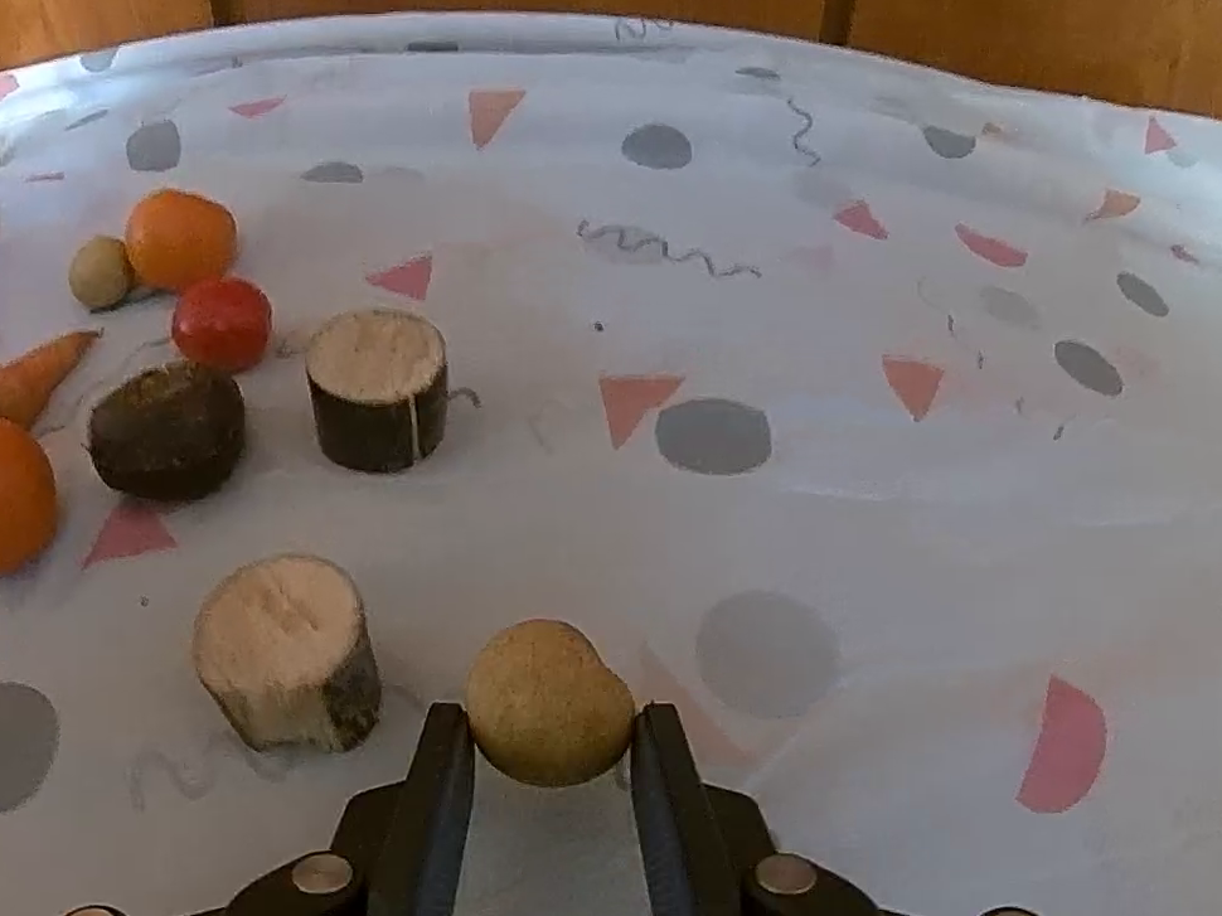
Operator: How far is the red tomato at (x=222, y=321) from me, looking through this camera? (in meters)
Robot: The red tomato at (x=222, y=321) sits about 0.201 m away.
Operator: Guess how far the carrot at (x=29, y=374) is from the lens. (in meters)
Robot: Roughly 0.193 m.
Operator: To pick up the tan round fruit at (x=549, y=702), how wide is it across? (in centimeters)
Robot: Something like 2.3 cm.
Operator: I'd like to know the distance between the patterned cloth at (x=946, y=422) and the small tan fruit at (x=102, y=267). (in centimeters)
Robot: ~27.6 cm
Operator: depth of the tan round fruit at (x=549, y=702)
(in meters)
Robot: Depth: 0.111 m.
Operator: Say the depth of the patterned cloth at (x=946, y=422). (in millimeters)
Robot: Looks like 203 mm.
